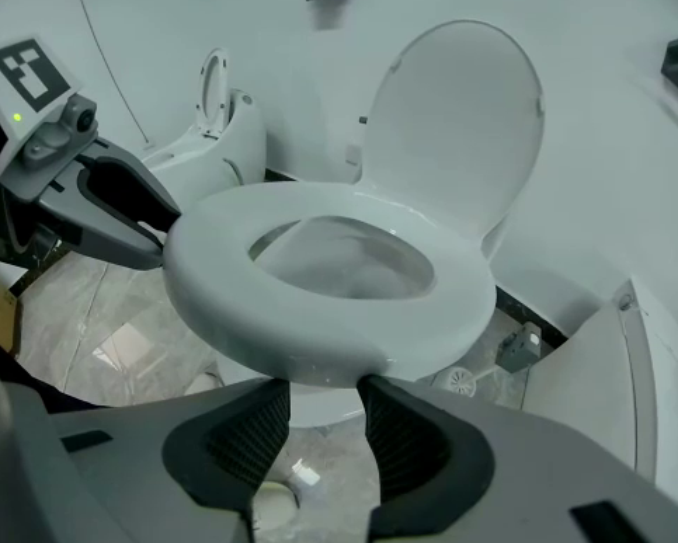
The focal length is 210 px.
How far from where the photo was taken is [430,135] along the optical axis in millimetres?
379

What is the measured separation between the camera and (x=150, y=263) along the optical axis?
0.393ft

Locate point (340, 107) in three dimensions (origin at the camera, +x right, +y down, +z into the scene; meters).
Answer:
(0.014, -0.690, 0.772)

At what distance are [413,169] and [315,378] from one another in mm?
462

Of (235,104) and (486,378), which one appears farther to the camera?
(235,104)

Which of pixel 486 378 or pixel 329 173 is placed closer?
pixel 486 378

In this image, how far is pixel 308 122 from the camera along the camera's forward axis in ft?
2.972

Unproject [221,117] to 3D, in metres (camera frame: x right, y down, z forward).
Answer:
(-0.489, -0.662, 0.715)

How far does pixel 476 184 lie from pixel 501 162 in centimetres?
6.5

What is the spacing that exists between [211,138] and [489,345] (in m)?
1.518

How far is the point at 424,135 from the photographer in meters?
0.384

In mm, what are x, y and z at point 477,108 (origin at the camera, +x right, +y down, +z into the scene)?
(262, -303, 305)

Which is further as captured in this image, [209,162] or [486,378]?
[209,162]

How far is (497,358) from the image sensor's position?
0.377 m

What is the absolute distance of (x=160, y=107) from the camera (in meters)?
0.898

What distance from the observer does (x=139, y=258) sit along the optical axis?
11.2cm

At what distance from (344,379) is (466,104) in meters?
0.490

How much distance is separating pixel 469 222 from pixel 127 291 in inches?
50.36

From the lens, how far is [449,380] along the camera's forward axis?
0.540 meters

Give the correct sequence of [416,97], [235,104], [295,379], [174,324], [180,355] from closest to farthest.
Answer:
[295,379] → [416,97] → [180,355] → [174,324] → [235,104]

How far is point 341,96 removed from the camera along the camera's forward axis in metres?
0.735

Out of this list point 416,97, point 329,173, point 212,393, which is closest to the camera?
point 212,393

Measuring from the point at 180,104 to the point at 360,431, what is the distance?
1945 millimetres
